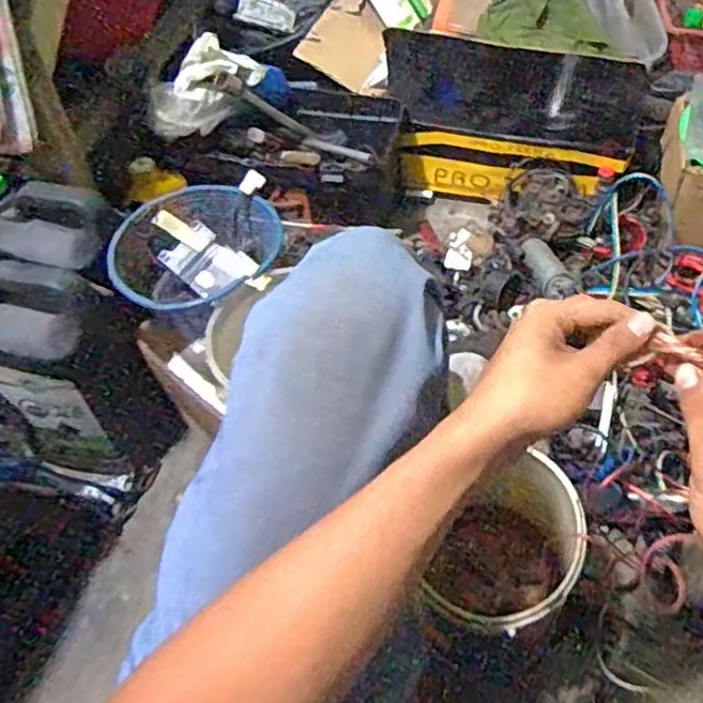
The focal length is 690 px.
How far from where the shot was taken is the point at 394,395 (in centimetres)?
47.0

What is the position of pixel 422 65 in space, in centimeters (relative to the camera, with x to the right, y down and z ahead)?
(11.9, -47.9, 109.1)

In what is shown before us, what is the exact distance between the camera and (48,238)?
3.281 feet

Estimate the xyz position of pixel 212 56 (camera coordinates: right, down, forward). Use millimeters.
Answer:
(-201, -432, 987)

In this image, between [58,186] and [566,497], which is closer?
[566,497]

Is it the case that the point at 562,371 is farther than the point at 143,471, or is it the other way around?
the point at 143,471

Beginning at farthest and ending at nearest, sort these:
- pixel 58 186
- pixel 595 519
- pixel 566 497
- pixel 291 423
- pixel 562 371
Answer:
pixel 58 186 → pixel 595 519 → pixel 566 497 → pixel 291 423 → pixel 562 371

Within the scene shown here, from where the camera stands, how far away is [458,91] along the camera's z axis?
111.6 centimetres

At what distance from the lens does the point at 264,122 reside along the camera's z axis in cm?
106.4

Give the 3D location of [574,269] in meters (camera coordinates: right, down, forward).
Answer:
(0.360, -0.132, 1.068)

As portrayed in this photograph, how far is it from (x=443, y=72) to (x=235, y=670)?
0.966m

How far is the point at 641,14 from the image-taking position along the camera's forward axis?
1027mm

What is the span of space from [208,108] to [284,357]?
0.667 meters

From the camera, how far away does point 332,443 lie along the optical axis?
468mm

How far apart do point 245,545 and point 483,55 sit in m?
0.908

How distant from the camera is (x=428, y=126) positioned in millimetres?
1167

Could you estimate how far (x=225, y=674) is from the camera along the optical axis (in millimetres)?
393

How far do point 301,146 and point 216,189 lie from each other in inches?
8.24

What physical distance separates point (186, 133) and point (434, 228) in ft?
1.518

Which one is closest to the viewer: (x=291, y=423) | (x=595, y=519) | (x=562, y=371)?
(x=562, y=371)

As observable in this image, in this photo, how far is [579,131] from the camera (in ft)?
3.692

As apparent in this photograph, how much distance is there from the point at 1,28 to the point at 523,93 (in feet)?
2.503
